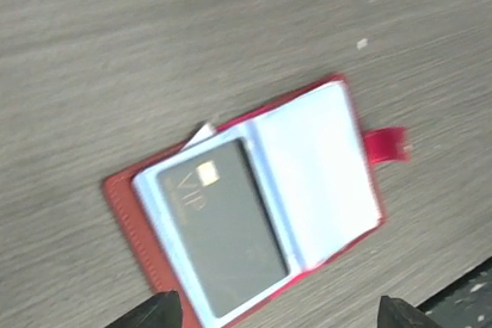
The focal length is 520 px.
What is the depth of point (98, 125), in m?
0.243
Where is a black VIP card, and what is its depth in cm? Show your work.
Position in the image: (210, 189)
Edges: (197, 157), (254, 296)
Size in pixels = sqrt((254 - 197)^2 + (296 - 157)^2) = 150 px
Real size ≈ 8.4 cm
Depth = focal length * real size / size in pixels = 520 * 8.4 / 150 = 29.1 cm
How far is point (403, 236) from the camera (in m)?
0.366
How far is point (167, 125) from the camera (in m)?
0.261
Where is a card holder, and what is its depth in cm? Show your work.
Position in the image: (243, 208)
Edges: (143, 268), (403, 133)
Size in pixels = sqrt((403 - 143)^2 + (268 - 133)^2) = 293 px
Real size ≈ 17.1 cm
Depth = focal length * real size / size in pixels = 520 * 17.1 / 293 = 30.3 cm
